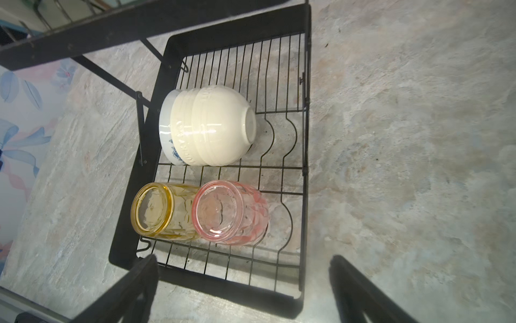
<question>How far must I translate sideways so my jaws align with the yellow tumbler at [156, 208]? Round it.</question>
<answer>left by 11 cm</answer>
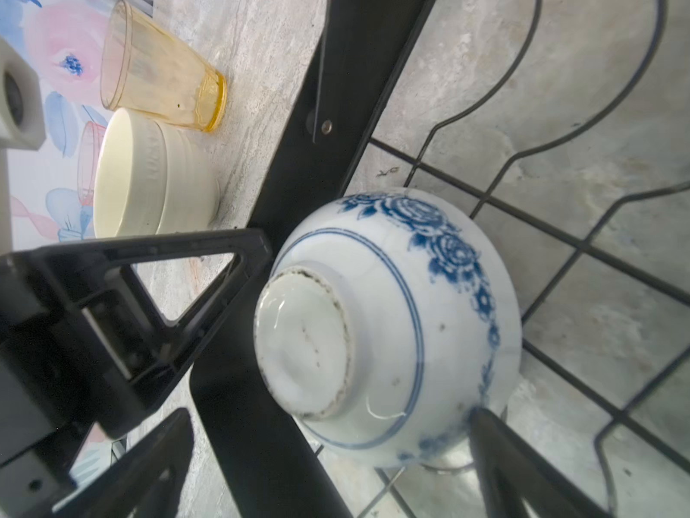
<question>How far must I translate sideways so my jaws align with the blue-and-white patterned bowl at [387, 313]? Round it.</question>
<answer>right by 2 cm</answer>
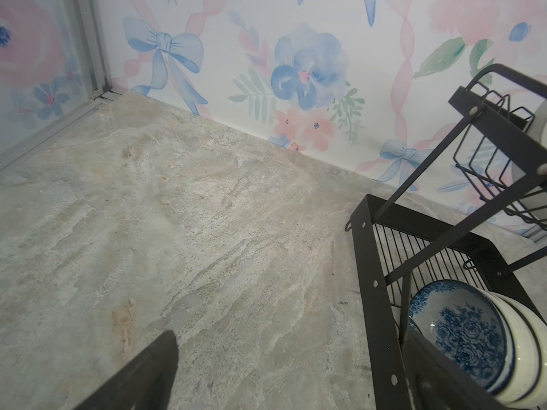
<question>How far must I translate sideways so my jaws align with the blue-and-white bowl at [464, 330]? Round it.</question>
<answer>right by 22 cm</answer>
